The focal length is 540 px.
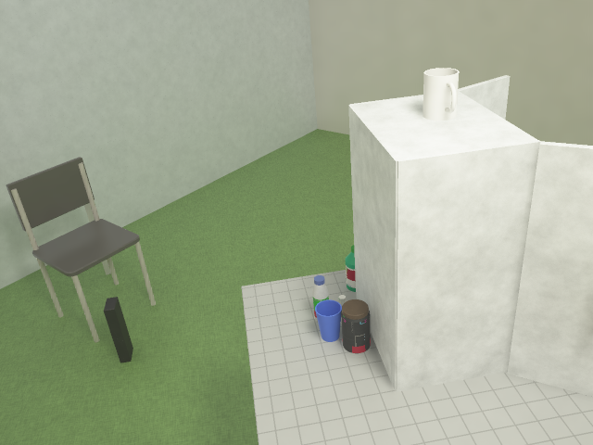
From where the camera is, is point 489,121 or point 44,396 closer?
point 489,121

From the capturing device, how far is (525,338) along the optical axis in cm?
123.4

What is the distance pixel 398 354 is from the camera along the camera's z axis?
4.039 ft

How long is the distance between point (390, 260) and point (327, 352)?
40.0cm

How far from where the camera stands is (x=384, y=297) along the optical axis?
1259mm

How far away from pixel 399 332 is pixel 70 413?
1903 millimetres

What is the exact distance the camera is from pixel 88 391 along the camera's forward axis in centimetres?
257.6

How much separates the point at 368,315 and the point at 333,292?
0.963 ft

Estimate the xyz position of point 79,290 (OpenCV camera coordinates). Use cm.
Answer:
(-110.6, 34.7, 272.6)

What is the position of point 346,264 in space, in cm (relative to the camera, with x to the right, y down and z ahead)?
(15.3, 12.8, 161.9)

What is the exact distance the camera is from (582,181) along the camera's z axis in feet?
3.324

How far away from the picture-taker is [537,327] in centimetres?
120.5

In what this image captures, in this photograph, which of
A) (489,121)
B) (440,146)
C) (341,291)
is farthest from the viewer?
(341,291)

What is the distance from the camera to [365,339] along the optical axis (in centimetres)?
139.1

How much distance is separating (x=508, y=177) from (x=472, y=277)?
0.772 feet

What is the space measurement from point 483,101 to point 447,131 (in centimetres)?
37.8

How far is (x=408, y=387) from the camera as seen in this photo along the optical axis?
1287 millimetres

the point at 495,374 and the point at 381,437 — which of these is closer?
the point at 381,437

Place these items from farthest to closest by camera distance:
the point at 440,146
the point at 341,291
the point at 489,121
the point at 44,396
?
the point at 44,396
the point at 341,291
the point at 489,121
the point at 440,146

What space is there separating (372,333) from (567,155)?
0.687m

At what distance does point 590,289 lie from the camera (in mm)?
1105

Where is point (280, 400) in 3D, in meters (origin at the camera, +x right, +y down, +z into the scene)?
(-0.039, 0.430, 1.297)
